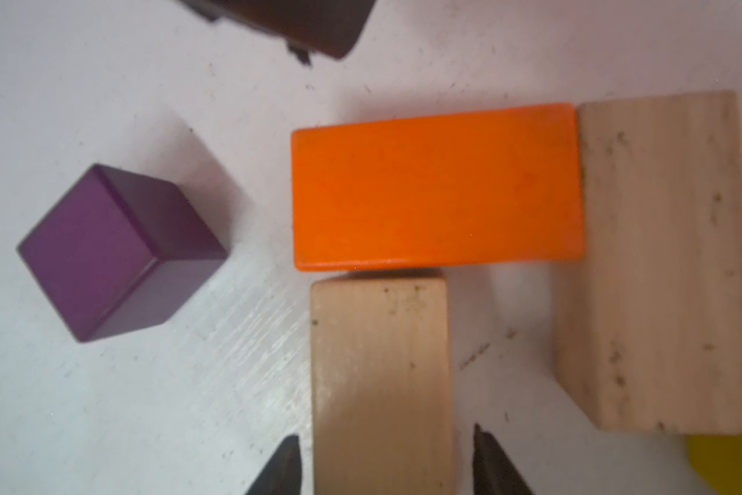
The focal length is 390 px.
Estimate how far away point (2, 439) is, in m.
0.124
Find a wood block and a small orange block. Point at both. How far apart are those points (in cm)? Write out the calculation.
Wood block: pixel (384, 457), depth: about 8.0 cm
Small orange block: pixel (454, 188), depth: about 8.1 cm
Difference in the image plane: about 5.3 cm
Depth difference = 8.1 - 8.0 = 0.1 cm
Distance = sqrt(difference in the image plane^2 + depth difference^2) = sqrt(5.3^2 + 0.1^2) = 5.3 cm
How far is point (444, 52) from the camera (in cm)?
11.1
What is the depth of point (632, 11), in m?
0.105
